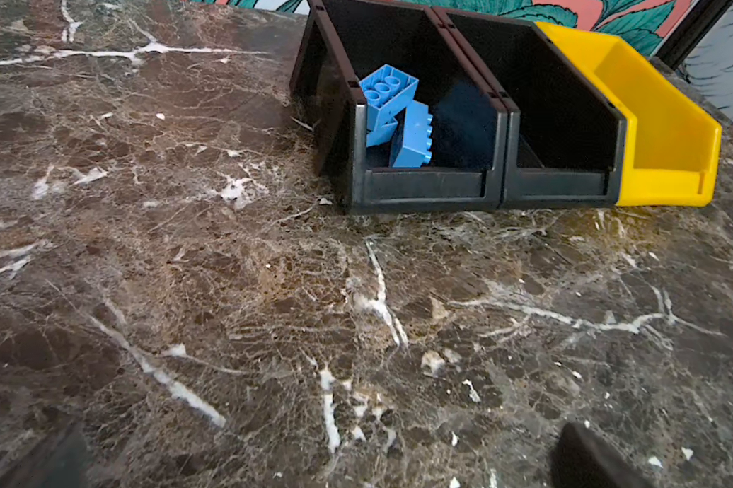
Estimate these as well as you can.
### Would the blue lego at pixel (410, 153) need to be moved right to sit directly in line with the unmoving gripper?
no

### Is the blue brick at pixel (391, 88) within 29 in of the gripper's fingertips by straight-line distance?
yes

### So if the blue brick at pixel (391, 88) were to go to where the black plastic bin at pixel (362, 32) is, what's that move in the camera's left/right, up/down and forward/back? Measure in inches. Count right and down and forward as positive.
-0.8, -2.1, +1.4

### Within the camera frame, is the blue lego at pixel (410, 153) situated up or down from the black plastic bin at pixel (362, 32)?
down

